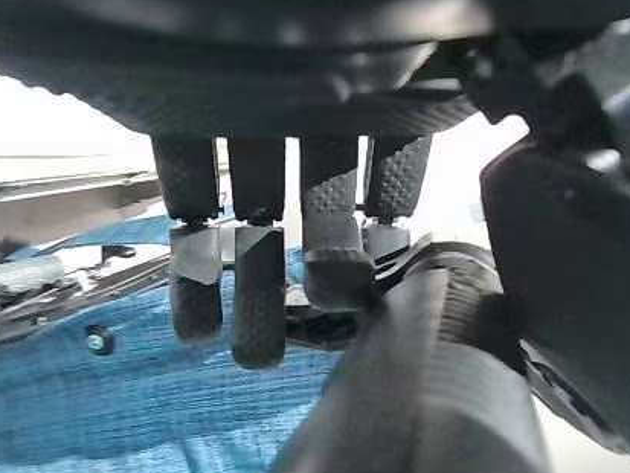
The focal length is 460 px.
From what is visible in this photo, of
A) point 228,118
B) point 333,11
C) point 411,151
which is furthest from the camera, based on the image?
point 411,151

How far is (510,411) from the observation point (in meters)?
0.062

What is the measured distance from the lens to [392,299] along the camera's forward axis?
0.093 meters

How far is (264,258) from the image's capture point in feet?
0.437

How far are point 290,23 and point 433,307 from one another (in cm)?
5.2

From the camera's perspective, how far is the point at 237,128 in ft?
0.282

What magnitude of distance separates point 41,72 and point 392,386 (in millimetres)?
65

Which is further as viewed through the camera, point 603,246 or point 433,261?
point 433,261

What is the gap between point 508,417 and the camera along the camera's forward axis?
6.1 centimetres

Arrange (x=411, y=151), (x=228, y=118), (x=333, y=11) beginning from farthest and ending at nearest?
(x=411, y=151) > (x=228, y=118) > (x=333, y=11)

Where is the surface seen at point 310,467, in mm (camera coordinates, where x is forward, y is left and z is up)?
(56, 1, -29)

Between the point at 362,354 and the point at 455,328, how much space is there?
0.016m

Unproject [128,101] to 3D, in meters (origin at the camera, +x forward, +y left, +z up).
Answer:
(0.073, 0.029, 0.020)

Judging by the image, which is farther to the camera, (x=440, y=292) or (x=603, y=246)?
(x=440, y=292)

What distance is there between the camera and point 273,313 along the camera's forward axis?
12.8 centimetres

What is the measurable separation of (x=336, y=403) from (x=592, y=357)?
40mm

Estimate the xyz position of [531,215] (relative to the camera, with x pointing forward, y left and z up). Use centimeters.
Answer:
(6.7, -3.1, 0.3)

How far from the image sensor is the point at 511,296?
0.265 feet

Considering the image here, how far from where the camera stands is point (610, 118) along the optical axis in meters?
0.056

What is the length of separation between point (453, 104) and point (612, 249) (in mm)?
37

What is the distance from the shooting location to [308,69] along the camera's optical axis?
0.065m

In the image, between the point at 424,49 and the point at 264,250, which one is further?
the point at 264,250
